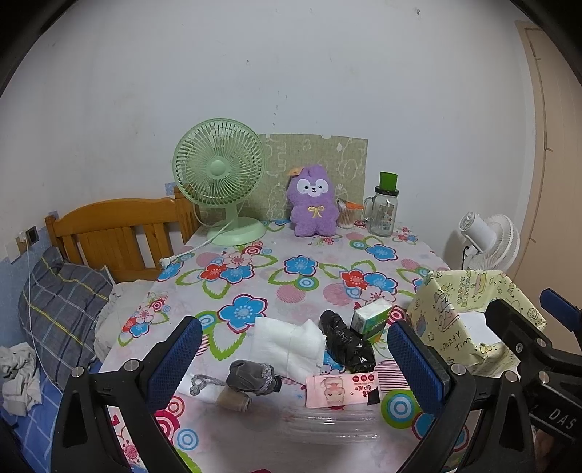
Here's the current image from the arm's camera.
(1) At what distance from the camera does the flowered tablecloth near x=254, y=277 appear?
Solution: 454 mm
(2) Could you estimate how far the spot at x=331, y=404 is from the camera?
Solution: 212 mm
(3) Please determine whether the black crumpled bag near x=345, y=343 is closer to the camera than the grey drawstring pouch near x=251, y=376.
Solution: no
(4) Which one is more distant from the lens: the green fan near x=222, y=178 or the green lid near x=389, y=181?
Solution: the green lid
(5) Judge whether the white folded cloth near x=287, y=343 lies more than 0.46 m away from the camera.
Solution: no
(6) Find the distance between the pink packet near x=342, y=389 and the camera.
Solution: 225 mm
